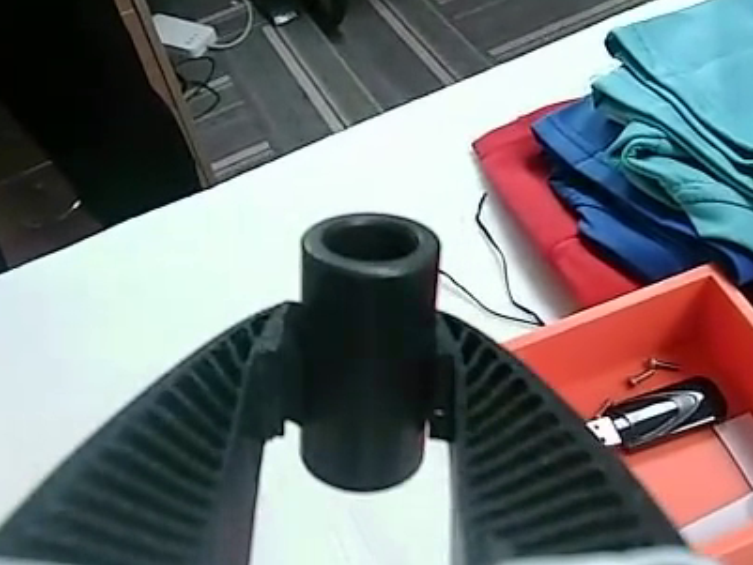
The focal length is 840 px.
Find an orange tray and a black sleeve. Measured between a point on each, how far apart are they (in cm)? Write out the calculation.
Orange tray: pixel (688, 472), depth ≈ 34.0 cm
Black sleeve: pixel (368, 346), depth ≈ 12.3 cm
Offset across the image ≈ 14.9 cm
Depth offset = 34.0 - 12.3 = 21.7 cm
Total distance = √(offset across the image² + depth offset²) = √(14.9² + 21.7²) = 26.3 cm
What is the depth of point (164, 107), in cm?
112.5
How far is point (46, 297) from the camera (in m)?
0.455
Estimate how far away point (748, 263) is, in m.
0.342
